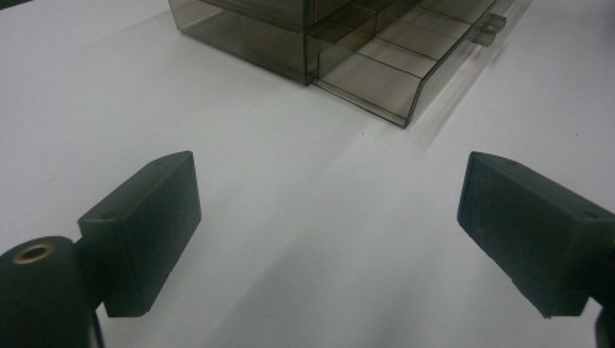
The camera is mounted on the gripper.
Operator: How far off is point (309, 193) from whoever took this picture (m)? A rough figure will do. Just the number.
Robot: 0.15
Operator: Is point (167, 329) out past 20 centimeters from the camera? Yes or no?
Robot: no
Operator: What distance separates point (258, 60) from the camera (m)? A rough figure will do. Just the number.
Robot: 0.21
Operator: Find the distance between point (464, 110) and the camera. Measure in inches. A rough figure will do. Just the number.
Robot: 7
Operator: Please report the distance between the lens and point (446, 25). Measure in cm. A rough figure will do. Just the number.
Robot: 27
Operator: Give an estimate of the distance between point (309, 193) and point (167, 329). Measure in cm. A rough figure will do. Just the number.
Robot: 8
